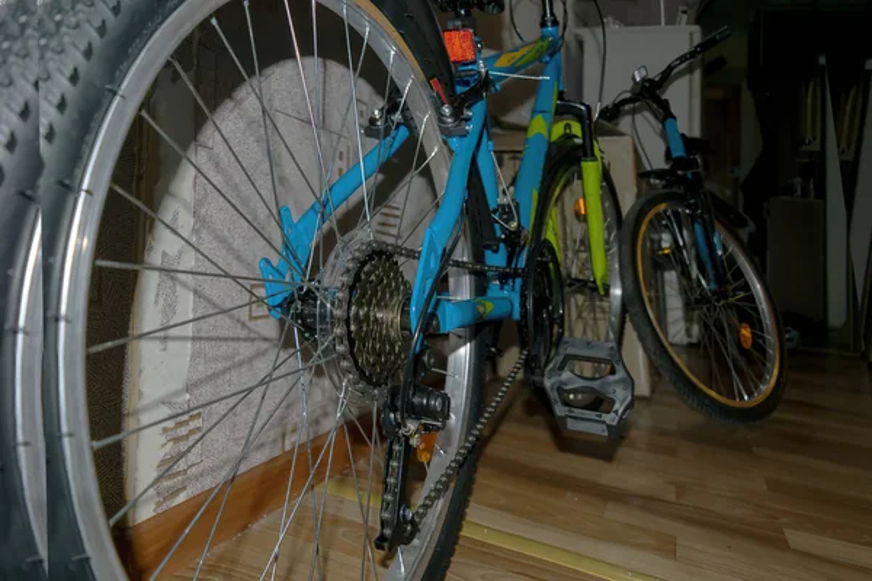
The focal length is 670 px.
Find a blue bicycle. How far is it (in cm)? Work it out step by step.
Pixel: (696, 276)
Endpoints: (644, 67), (734, 421)
Size in the image = √((734 - 644)² + (421 - 67)²) = 365 px
Real size ≈ 101.2 cm
Distance = focal length · real size / size in the image = 670 · 101.2 / 365 = 185.8 cm
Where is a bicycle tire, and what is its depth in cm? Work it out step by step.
Pixel: (659, 340)
Endpoints: (632, 206), (749, 421)
Size in the image = √((749 - 632)² + (421 - 206)²) = 245 px
Real size ≈ 58.2 cm
Distance = focal length · real size / size in the image = 670 · 58.2 / 245 = 159.2 cm
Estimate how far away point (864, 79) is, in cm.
267.2
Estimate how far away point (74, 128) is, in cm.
58.4
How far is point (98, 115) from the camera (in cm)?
59.7
